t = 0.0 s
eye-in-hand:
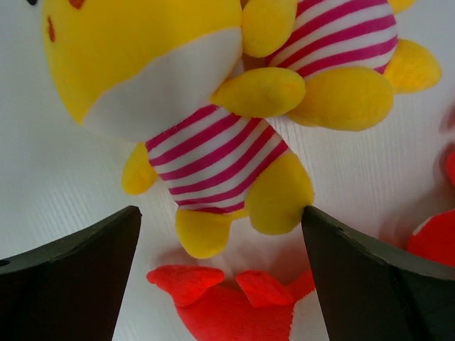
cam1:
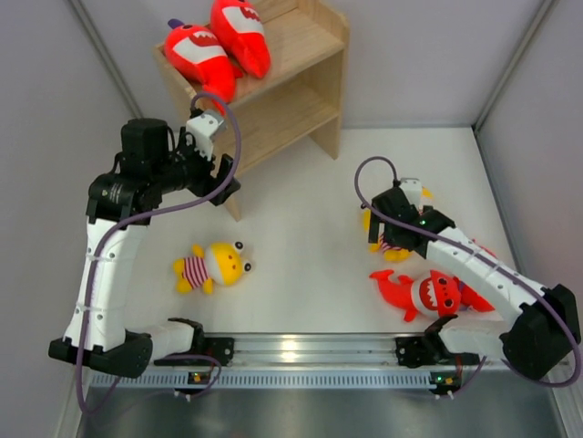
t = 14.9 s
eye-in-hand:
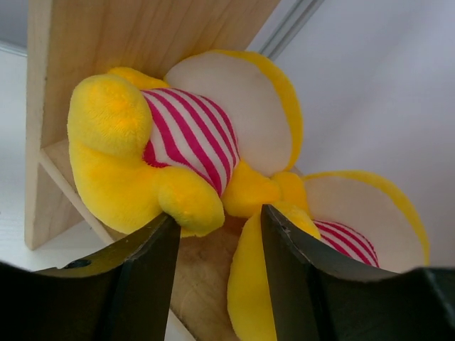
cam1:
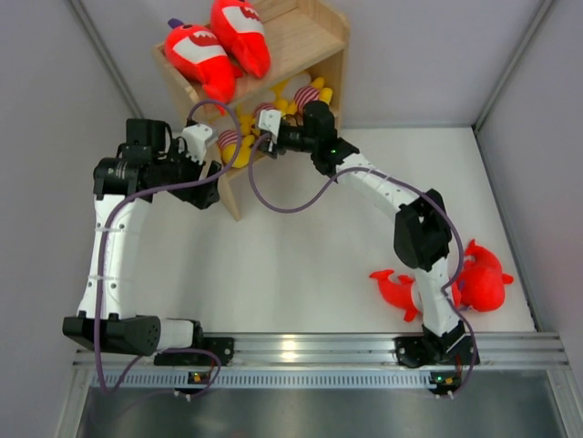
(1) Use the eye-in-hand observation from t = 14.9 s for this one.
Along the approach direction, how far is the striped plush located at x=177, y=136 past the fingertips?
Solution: 0.021 meters
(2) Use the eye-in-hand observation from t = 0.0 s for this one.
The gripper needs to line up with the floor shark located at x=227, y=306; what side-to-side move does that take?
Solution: 0.004 meters right
